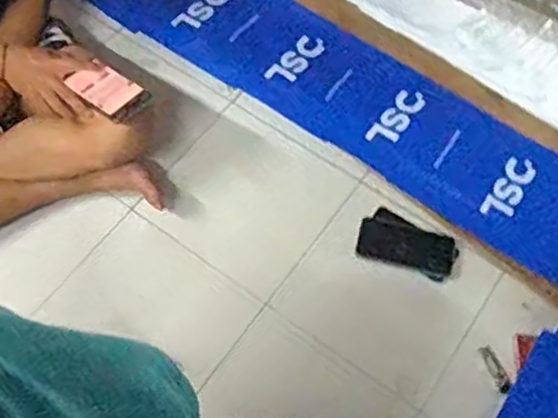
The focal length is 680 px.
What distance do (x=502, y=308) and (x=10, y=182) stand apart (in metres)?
0.872

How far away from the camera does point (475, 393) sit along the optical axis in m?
1.082

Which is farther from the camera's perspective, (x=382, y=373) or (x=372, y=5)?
(x=372, y=5)

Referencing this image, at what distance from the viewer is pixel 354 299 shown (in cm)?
117.7

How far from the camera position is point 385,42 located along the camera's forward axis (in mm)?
1521

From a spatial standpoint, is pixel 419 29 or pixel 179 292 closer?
pixel 179 292

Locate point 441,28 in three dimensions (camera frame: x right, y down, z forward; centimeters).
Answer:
(34.5, -38.3, 144.2)

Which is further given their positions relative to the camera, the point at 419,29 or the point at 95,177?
the point at 419,29

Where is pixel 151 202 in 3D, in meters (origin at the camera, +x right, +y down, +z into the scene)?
(-0.234, -0.012, 1.233)

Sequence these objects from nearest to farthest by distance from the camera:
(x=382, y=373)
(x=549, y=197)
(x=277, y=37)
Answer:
(x=382, y=373) < (x=549, y=197) < (x=277, y=37)

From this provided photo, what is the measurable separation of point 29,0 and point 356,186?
653 millimetres

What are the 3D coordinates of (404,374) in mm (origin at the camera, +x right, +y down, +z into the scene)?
(205, 270, 1110)

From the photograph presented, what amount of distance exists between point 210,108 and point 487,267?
23.67 inches

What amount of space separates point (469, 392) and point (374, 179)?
0.424 m

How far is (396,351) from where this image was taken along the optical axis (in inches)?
44.57

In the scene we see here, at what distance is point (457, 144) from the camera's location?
4.235 feet

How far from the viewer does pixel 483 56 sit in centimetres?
135.1

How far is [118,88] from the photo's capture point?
107.9 cm

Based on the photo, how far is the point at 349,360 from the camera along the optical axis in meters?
1.123

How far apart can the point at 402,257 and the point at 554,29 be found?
55.2 cm

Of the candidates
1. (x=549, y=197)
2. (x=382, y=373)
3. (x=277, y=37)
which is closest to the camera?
(x=382, y=373)

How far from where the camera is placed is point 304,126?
4.503 feet

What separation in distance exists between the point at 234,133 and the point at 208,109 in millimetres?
72
